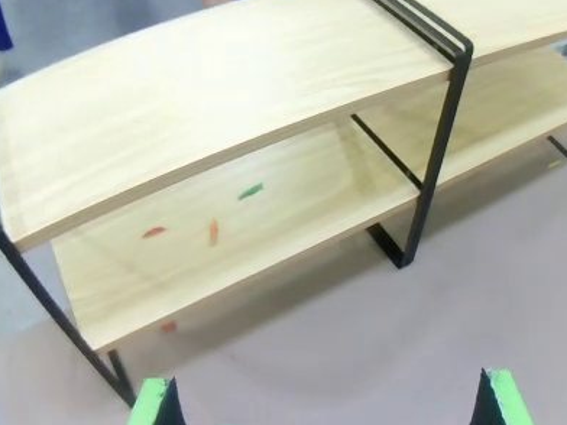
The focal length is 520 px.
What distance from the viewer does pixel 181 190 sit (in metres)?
0.601

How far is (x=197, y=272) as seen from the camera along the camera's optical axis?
0.532 metres

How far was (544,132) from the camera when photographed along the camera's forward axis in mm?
650

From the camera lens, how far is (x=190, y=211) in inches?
22.87

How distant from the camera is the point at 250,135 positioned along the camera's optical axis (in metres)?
0.395

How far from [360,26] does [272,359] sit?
1.331 feet

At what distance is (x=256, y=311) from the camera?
2.233 ft

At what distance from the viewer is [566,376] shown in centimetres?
60.3

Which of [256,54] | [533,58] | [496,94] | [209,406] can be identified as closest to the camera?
[256,54]

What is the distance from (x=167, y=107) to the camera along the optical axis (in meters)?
0.417

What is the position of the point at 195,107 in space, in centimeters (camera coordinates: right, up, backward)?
(-7.1, 8.5, -41.6)

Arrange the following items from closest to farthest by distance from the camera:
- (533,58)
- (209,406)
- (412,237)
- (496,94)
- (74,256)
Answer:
(74,256) → (209,406) → (412,237) → (496,94) → (533,58)

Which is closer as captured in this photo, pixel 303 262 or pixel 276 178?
pixel 276 178

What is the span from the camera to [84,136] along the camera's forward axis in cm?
40.1

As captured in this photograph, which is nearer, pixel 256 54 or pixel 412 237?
pixel 256 54

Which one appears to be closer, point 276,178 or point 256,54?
point 256,54

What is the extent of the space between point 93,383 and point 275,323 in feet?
0.828

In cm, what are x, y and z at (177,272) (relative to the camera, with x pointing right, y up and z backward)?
(-11.0, -6.1, -53.2)

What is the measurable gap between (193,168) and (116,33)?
2.461 metres

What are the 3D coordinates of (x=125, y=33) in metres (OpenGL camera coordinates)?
(-0.819, 0.922, -2.520)

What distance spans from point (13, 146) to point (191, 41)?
0.189 m

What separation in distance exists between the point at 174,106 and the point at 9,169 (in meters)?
0.145

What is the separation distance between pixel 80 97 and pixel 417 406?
50.7 centimetres
